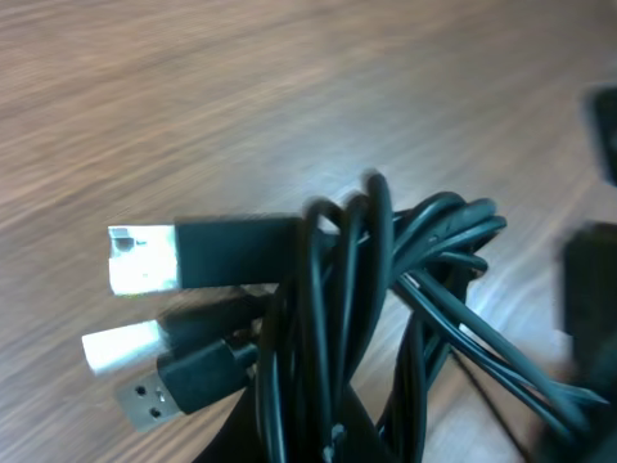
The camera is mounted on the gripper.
Prompt: How far into the scene is pixel x=549, y=224, counting from the camera? No need to be exact.
Response: 0.42 m

Prompt: In this picture, how far from the camera is pixel x=399, y=44? No need to be exact.
Response: 0.38 m

Prompt: Please report the distance between the lens and pixel x=375, y=170. No need to be exact.
Response: 0.33 m

Prompt: Is it pixel x=25, y=337 or pixel x=499, y=158 that's farther from the camera?
Response: pixel x=499, y=158

Prompt: Tell me whether pixel x=552, y=444 is closer to the camera than pixel x=82, y=369.
Response: yes

Prompt: How far apart, point to point, are pixel x=399, y=44 and pixel x=82, y=369? No need to be exact.
Response: 0.36 m

